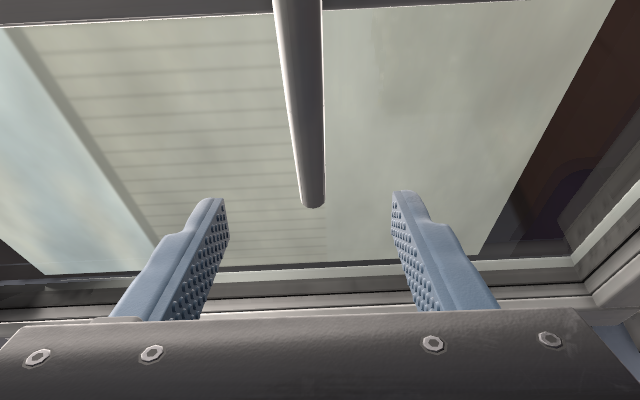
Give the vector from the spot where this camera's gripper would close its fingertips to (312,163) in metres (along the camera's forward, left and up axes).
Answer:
(0.027, -0.001, 0.024)

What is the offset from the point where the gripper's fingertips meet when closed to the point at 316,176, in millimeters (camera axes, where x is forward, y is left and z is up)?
(36, -3, 19)

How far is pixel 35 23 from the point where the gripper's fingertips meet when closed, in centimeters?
16.1

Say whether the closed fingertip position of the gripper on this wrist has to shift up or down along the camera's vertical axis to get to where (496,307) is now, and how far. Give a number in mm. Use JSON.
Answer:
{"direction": "down", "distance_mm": 20}

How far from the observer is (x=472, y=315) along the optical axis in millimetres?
74

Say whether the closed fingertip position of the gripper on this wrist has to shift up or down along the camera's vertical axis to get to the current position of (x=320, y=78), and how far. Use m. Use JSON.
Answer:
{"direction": "up", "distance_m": 0.056}

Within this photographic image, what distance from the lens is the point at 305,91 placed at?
0.16 metres

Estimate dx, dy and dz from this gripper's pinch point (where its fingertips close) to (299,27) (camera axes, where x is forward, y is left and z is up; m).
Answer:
(-0.028, 0.003, 0.067)

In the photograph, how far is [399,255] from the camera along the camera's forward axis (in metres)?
0.15

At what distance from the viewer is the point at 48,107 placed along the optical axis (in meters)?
2.23

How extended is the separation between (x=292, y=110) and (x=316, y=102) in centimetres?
1.1

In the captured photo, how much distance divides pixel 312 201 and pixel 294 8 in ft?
0.36

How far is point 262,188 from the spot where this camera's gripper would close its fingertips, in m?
2.72

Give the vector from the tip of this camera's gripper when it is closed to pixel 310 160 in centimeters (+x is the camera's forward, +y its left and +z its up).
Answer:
(2.5, 0.0, 2.6)

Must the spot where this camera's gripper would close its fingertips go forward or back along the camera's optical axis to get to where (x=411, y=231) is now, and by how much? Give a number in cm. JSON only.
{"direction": "back", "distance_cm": 3.5}

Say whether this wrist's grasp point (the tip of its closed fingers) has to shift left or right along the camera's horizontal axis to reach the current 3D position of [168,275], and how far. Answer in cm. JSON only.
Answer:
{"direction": "left", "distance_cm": 3.9}

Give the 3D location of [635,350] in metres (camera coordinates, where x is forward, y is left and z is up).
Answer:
(0.539, -0.444, -0.212)

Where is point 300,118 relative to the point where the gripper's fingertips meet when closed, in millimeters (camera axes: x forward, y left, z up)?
(4, 4, 42)

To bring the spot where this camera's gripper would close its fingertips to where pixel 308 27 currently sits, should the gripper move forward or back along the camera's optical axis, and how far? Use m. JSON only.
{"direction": "back", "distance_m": 0.027}
